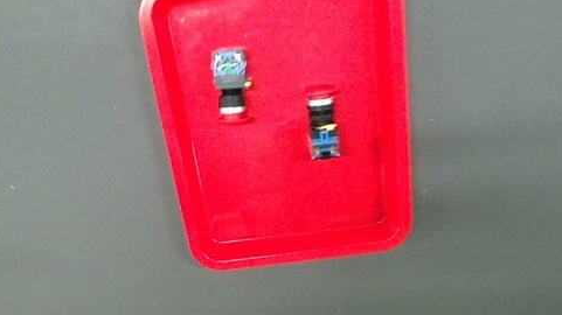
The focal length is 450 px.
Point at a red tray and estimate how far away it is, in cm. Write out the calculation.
Position in the image: (313, 18)
Opposite edges: (165, 133), (406, 91)
Size in the image = √((406 − 165)² + (133 − 91)²) = 245 px
True size ≈ 26.7 cm
Depth = focal length × true size / size in the image = 450 × 26.7 / 245 = 49.0 cm
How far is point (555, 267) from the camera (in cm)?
56.5
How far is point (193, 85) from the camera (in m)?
0.508
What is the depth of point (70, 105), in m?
0.522
